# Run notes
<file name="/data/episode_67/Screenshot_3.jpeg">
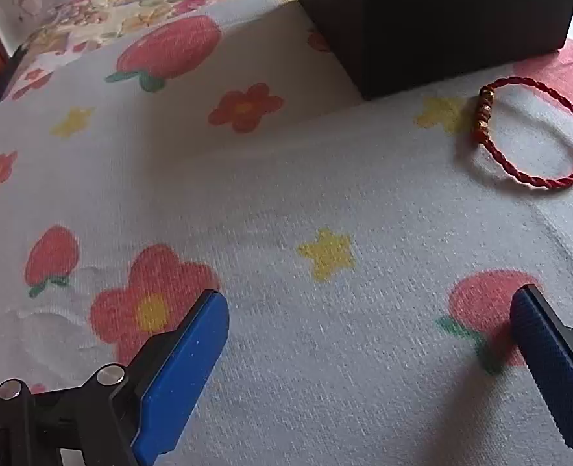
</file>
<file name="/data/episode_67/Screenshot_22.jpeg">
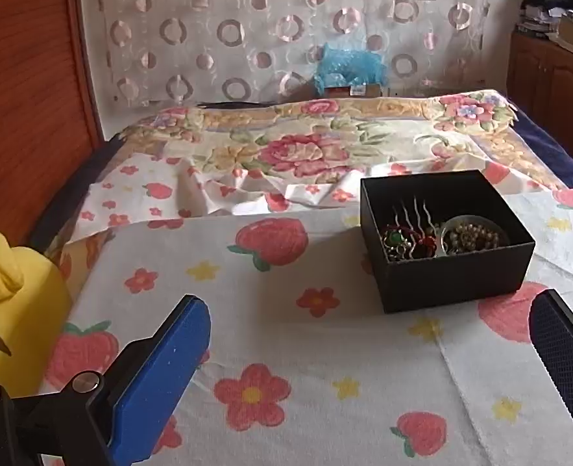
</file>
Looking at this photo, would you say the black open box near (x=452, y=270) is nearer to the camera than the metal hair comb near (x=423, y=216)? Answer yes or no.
yes
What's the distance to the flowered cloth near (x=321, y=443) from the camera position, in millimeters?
236 millimetres
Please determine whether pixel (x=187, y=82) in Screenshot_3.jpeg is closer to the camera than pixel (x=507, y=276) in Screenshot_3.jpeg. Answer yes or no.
no
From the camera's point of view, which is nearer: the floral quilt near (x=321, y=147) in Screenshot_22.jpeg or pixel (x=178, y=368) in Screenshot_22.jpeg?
pixel (x=178, y=368) in Screenshot_22.jpeg
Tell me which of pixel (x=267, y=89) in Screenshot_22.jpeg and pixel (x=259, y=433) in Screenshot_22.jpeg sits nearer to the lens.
pixel (x=259, y=433) in Screenshot_22.jpeg
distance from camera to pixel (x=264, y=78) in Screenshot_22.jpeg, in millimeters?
2066 millimetres
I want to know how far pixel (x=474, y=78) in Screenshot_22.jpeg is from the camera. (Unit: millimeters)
2000 millimetres
